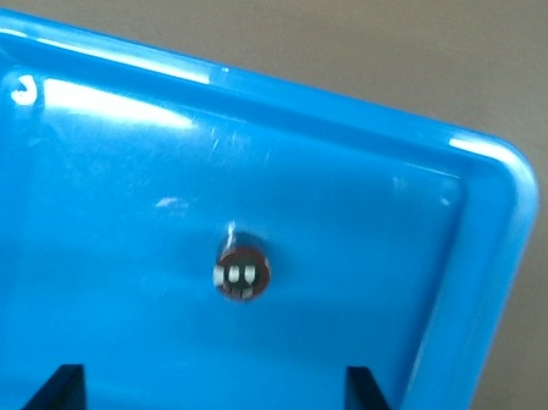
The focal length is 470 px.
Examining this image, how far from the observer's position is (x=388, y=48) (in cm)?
27.6

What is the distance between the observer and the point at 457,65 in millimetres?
281

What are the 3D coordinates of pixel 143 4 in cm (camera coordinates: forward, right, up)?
(26.1, -7.3, 11.2)

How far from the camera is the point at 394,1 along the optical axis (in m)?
0.273

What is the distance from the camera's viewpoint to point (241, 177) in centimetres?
27.7

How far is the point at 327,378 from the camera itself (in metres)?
0.298

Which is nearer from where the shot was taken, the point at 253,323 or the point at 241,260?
the point at 241,260

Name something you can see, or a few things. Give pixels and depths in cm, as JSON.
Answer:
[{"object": "capacitor", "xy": [243, 273], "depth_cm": 24.6}]

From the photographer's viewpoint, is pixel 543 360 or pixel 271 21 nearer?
pixel 271 21

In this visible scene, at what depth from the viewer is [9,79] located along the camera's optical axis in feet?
0.841

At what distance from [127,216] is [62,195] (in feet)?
0.129

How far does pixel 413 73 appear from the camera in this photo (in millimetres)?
279

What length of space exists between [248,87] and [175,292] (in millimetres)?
129

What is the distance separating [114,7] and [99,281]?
15.8 cm

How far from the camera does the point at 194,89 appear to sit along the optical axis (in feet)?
0.809

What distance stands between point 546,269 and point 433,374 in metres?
0.097

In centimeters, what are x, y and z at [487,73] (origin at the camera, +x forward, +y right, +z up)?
(28.3, 12.3, 7.6)
